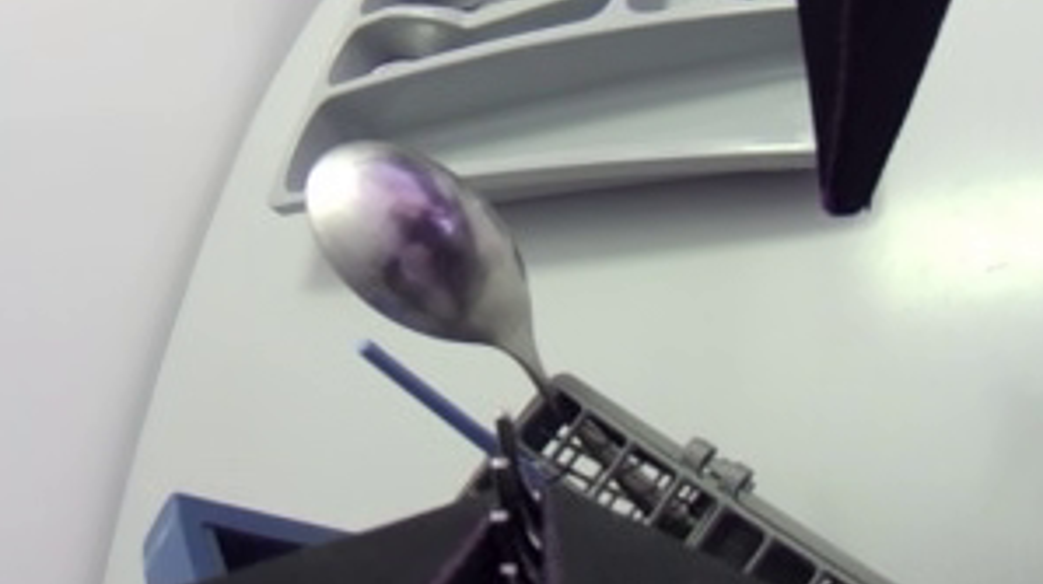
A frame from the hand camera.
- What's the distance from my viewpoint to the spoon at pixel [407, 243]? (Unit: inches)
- Approximately 7.0 inches
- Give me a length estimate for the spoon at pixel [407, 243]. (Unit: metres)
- Approximately 0.069 metres
